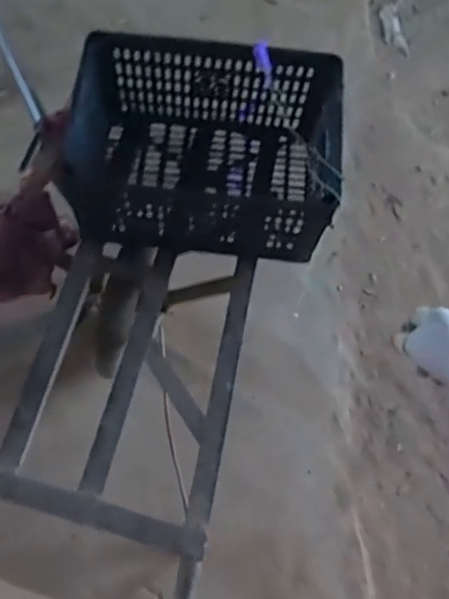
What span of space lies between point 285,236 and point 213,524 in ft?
2.172

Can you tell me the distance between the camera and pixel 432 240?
1774mm

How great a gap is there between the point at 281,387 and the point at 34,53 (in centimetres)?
131.6

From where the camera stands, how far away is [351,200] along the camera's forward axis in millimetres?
1752

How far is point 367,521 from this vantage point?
1.372 metres

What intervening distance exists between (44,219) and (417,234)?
114.5 cm

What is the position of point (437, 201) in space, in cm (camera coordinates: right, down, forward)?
(67.6, -31.3, 183.5)

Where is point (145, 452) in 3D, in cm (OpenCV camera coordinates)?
(-17.4, 33.4, 125.4)

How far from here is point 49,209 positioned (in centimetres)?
111.8

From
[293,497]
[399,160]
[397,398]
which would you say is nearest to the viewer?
[293,497]

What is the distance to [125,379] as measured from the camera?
0.993 meters

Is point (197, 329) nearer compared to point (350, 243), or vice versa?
point (197, 329)

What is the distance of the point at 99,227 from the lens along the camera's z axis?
106.9 centimetres

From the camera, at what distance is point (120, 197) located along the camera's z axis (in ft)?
3.555

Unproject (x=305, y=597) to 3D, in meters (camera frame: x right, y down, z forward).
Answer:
(0.169, 0.629, 1.240)

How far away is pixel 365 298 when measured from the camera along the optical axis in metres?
1.621

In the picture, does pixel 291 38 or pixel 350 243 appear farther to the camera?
pixel 291 38

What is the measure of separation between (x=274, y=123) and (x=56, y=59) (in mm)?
942

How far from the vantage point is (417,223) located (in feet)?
5.842

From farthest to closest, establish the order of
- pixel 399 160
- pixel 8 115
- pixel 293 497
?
pixel 399 160 → pixel 8 115 → pixel 293 497

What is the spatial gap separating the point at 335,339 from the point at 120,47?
35.69 inches

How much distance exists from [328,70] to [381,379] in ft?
2.757
